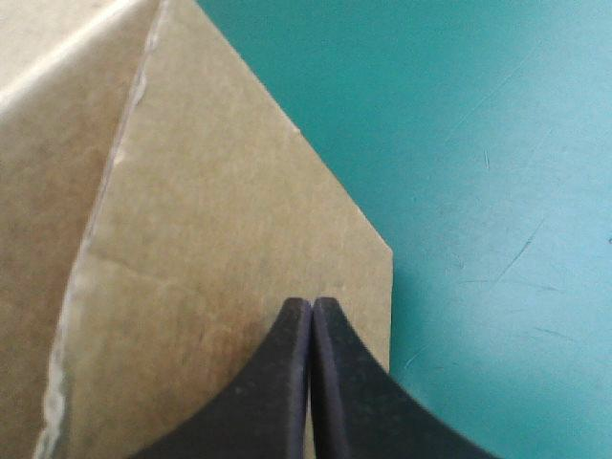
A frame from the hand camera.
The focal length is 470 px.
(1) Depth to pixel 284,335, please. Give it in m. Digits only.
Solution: 0.097
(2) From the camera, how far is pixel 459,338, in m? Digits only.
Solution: 0.248
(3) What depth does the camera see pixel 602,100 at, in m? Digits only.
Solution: 0.262
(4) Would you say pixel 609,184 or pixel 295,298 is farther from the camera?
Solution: pixel 609,184
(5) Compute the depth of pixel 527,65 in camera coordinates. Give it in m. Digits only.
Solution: 0.286
